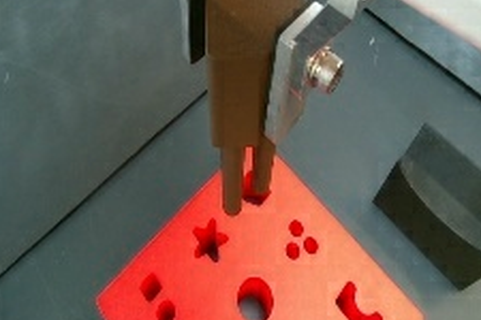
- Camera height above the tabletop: 38.0 cm
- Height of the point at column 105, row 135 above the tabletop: 3.6 cm
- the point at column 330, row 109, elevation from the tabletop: 0.0 cm
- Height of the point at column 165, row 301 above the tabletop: 4.7 cm
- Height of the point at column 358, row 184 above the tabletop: 0.0 cm
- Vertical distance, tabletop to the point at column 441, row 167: 2.1 cm
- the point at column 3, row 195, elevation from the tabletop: 5.8 cm
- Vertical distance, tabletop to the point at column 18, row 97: 10.4 cm
